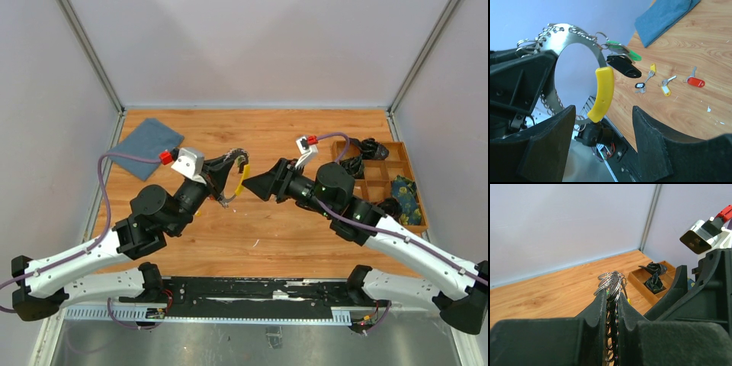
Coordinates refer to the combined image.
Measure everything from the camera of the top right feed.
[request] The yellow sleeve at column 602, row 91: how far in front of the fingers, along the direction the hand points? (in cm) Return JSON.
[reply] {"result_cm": 1.3}
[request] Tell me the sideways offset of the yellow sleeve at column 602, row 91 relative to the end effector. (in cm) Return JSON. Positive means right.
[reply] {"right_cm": -0.1}
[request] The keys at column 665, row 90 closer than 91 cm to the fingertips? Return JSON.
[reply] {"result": true}
